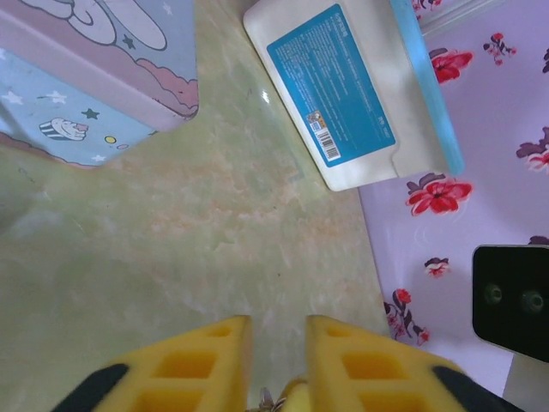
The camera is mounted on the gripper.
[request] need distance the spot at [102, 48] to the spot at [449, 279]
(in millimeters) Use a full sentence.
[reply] From the spot at [102, 48] to the spot at [449, 279] it is 652 mm.
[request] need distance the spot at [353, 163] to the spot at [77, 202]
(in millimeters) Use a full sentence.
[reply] From the spot at [353, 163] to the spot at [77, 202] it is 371 mm.
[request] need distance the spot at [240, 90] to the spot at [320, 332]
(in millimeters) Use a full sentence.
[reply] From the spot at [240, 90] to the spot at [320, 332] it is 332 mm.
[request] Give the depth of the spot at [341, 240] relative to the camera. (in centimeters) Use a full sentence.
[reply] In camera coordinates, the spot at [341, 240] has a depth of 50.1 cm.
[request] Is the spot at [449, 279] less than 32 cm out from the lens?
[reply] No.
